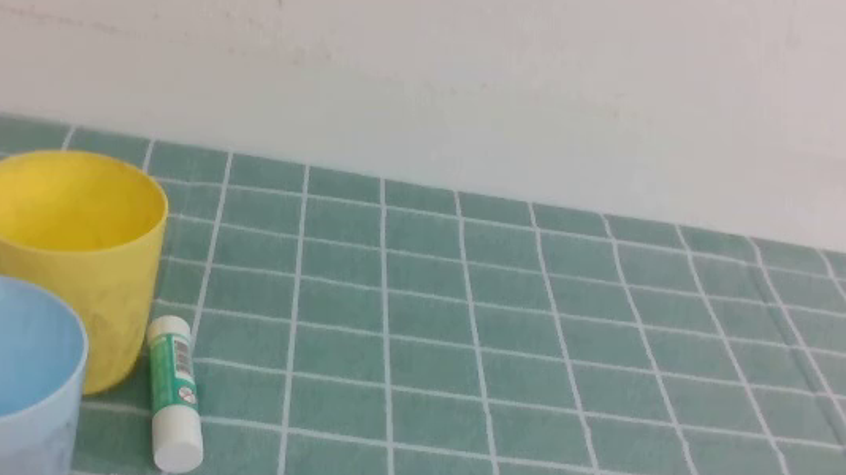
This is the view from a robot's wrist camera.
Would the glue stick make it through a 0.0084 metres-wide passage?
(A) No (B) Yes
A
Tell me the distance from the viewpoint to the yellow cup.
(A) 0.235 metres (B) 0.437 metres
B
